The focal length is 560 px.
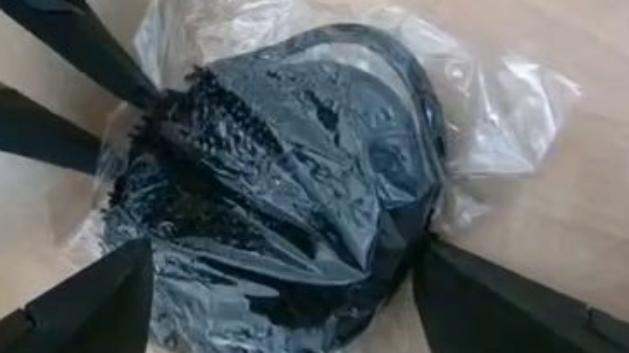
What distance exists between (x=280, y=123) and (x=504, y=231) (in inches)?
2.04

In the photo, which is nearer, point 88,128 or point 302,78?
point 302,78

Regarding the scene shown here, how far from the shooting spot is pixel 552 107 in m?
0.111

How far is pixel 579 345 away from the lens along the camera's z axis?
0.226ft

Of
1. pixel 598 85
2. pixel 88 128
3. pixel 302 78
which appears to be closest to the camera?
pixel 598 85

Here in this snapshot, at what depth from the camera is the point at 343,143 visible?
4.77 inches

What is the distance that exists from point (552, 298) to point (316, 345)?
54 millimetres

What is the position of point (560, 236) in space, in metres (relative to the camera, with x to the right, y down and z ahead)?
(0.044, 0.011, 0.107)

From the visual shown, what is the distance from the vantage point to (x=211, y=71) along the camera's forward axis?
0.467ft

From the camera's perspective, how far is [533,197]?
0.363 feet

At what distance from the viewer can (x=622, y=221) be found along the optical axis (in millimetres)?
103

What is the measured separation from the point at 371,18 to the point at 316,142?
0.109ft

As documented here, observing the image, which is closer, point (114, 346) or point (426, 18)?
point (114, 346)

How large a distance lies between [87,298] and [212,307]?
59mm

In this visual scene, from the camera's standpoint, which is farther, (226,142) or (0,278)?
(0,278)

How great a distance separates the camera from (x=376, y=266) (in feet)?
0.379

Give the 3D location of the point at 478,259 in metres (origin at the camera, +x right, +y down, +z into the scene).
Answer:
(0.027, 0.014, 0.099)

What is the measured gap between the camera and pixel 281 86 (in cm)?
13.0

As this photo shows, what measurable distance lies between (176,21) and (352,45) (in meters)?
0.062

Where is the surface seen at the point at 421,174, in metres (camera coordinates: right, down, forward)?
(0.020, 0.000, 0.113)

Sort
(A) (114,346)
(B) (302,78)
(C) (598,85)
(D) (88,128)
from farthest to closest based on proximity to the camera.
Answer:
(D) (88,128) > (B) (302,78) > (C) (598,85) > (A) (114,346)

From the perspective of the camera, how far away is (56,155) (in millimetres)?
157
